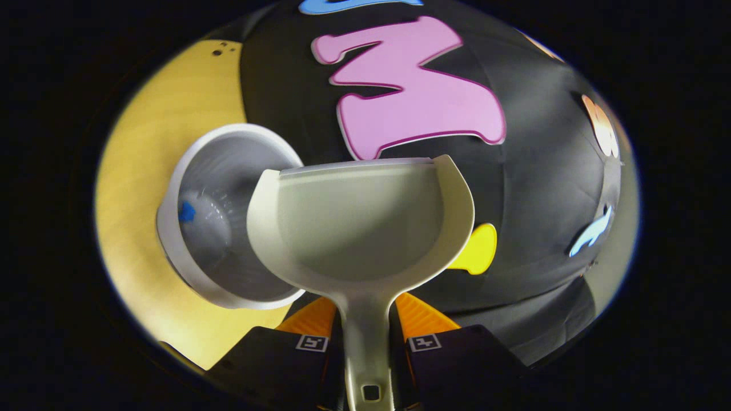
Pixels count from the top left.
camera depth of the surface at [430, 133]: 12 inches.
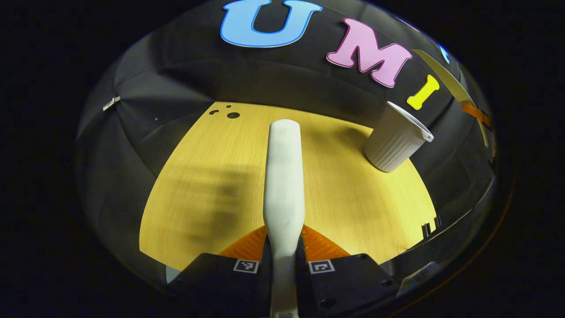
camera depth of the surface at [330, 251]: 3 inches.
